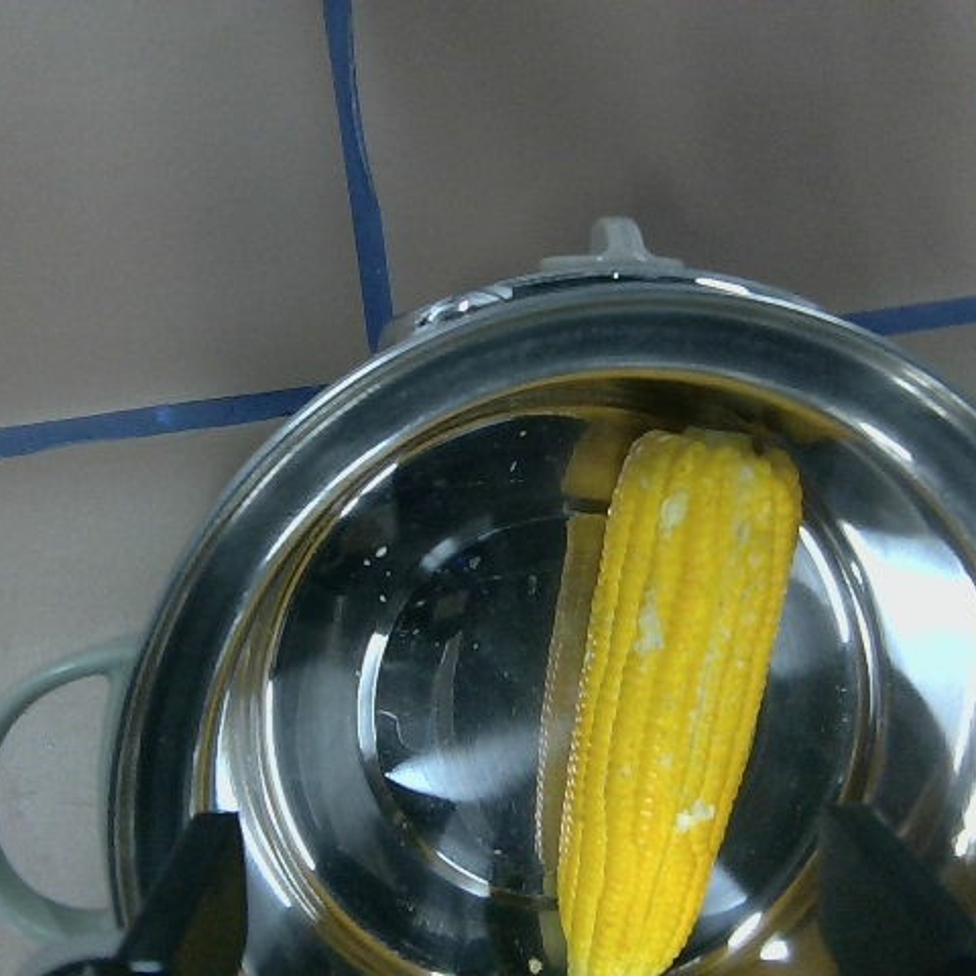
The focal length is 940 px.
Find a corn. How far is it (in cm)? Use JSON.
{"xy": [704, 513], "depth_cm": 24.9}
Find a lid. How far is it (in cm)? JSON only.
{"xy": [356, 680], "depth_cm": 29.2}
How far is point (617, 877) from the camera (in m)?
0.26
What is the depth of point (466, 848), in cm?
29.8
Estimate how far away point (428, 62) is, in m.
0.33
